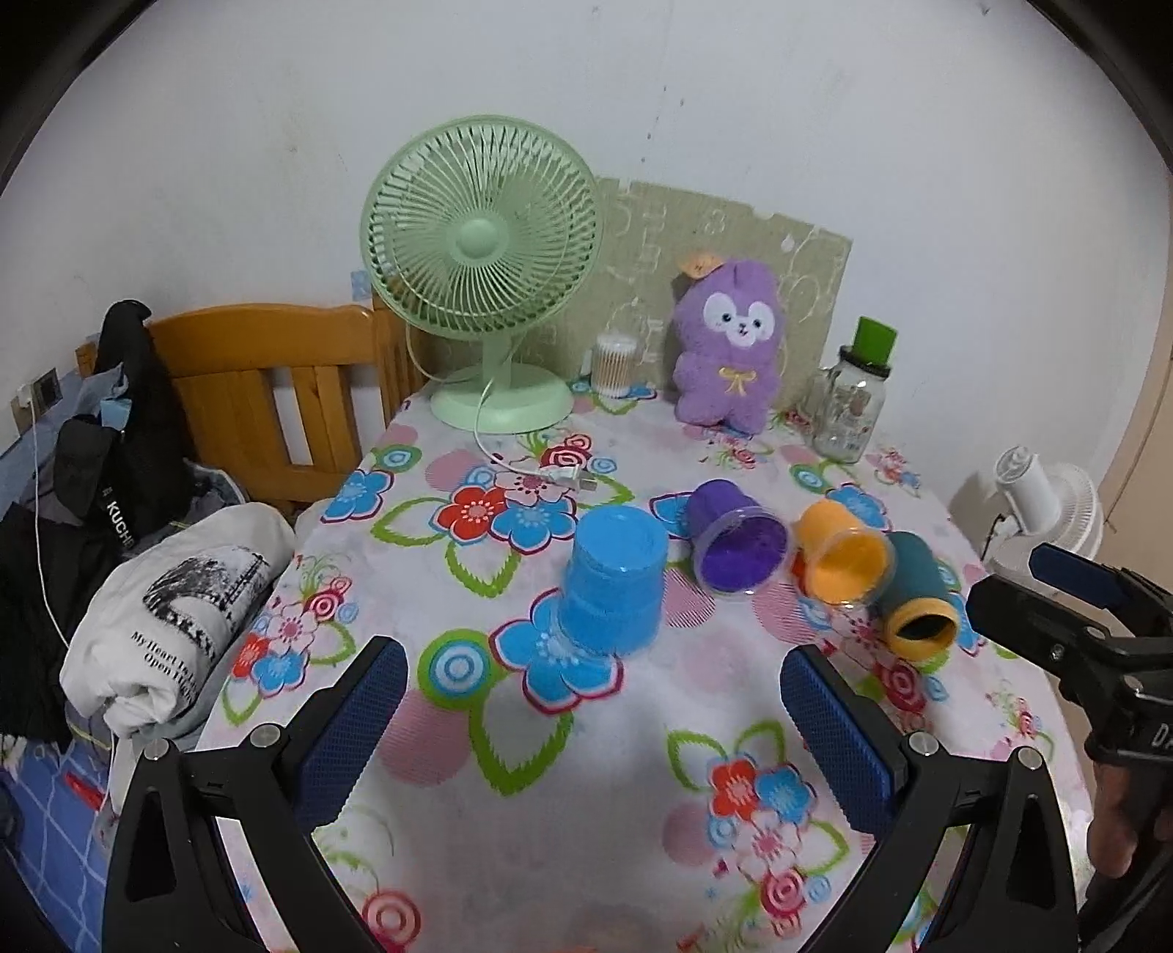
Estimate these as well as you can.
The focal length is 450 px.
**If the lens is focused on the blue cup located at (613, 590), should I tell the photographer to turn the focus farther or nearer to sharpen the green lid?**
farther

**If a portrait-mode effect kept the foreground crisp and blurred the background, which of the blue cup located at (613, 590) or the green lid would end up blurrier?**
the green lid

**Turn the picture a quarter turn counterclockwise: would the green lid be below or above the blue cup located at (613, 590)?**
above

**Hit the green lid sideways toward the farthest side edge of the frame. Which way is that, right or left?**
left

**With a gradient filter shading the upper part of the frame, which of the green lid or the blue cup located at (613, 590) receives heavier shading?**
the green lid

